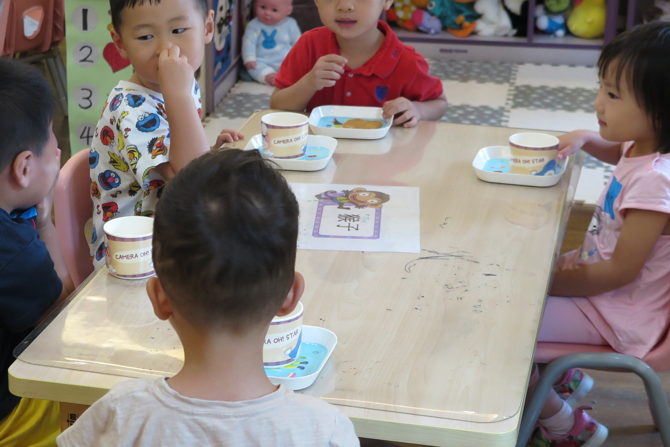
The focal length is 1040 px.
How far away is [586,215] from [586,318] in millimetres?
1487

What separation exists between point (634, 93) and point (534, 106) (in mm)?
2443

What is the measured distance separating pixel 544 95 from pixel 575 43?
1.87 feet

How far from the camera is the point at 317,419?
0.95 metres

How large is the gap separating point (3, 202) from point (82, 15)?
205 centimetres

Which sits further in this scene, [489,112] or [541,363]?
[489,112]

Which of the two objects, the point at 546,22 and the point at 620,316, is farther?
the point at 546,22

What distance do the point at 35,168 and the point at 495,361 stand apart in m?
0.67

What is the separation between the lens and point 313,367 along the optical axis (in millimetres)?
1167

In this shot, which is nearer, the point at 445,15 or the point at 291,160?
the point at 291,160

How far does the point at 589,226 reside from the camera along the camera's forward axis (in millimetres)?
2718

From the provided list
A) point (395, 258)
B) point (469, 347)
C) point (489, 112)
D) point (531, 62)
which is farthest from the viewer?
point (531, 62)

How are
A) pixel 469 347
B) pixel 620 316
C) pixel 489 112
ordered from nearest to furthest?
pixel 469 347 < pixel 620 316 < pixel 489 112

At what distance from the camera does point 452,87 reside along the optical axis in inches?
171

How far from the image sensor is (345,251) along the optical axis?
1.50 metres

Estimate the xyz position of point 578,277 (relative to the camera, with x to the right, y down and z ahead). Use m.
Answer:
(0.40, 0.09, 1.74)

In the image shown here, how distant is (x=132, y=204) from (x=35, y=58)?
2049 mm

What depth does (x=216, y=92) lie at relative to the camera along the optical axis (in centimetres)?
410

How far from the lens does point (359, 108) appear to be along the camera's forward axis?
6.91 ft

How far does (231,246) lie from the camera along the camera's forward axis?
91 cm

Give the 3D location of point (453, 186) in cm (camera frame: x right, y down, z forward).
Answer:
(20, -6, 179)

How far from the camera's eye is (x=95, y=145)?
5.84ft

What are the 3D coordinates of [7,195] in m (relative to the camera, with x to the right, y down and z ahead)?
(-0.45, -0.04, 1.40)
